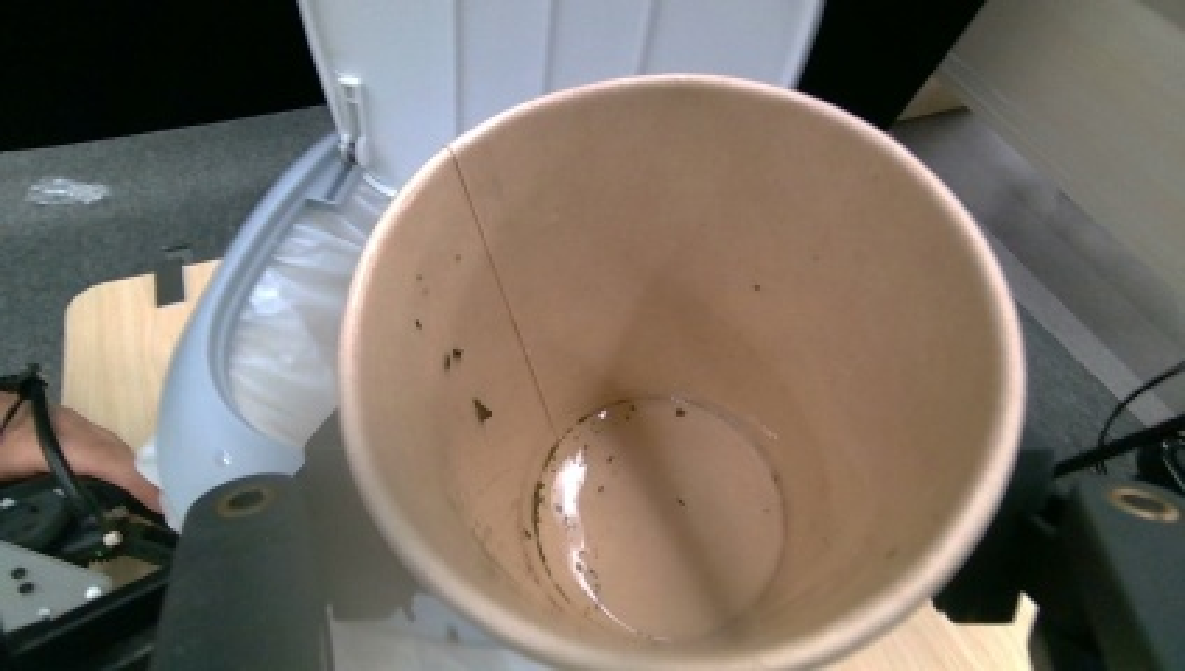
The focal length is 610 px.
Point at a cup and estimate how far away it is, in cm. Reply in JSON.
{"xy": [728, 280], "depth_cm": 11.9}
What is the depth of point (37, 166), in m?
1.38
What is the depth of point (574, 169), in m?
0.10
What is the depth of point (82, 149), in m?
1.42
